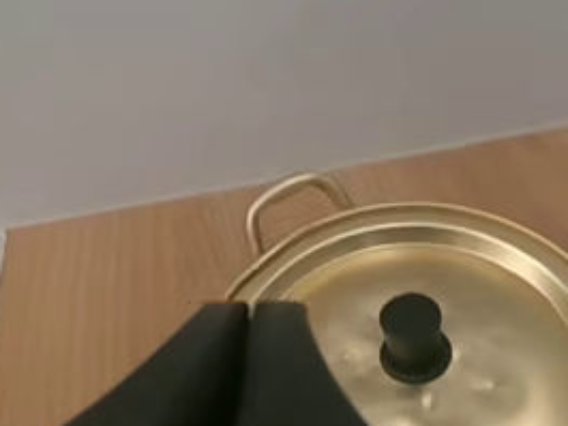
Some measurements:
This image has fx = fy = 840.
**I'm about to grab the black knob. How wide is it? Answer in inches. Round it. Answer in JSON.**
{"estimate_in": 1}

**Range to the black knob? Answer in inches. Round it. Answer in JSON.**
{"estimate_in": 12}

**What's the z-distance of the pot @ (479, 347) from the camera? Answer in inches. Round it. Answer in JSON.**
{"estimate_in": 13}

